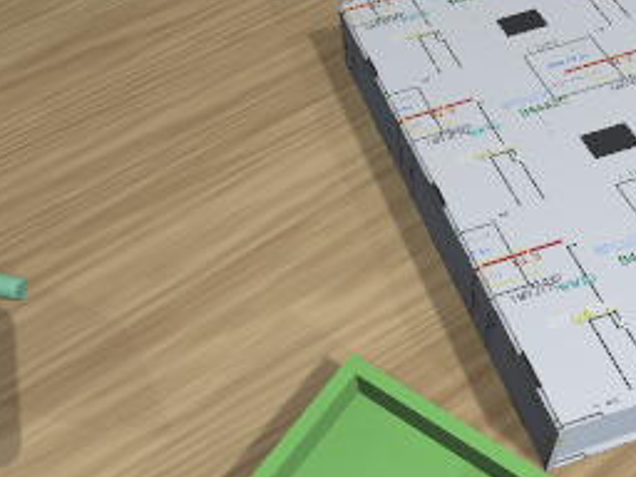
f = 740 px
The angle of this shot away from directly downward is 39 degrees.
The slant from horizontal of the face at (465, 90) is 0 degrees.
